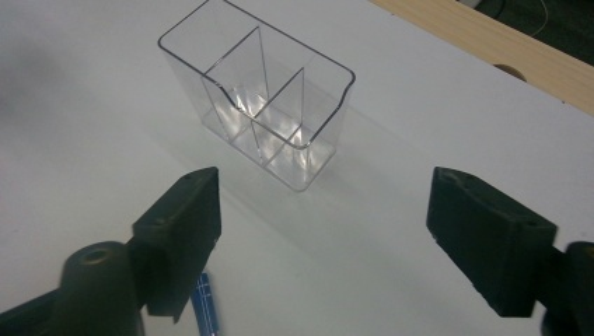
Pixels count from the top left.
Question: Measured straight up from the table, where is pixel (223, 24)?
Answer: 8.8 centimeters

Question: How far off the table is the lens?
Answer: 25.6 centimeters

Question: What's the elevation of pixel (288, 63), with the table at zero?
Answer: 7.8 centimeters

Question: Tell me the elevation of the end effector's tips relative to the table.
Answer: 15.0 centimeters

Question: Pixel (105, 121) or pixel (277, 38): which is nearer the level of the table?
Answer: pixel (105, 121)

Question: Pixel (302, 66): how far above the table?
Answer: 8.3 centimeters

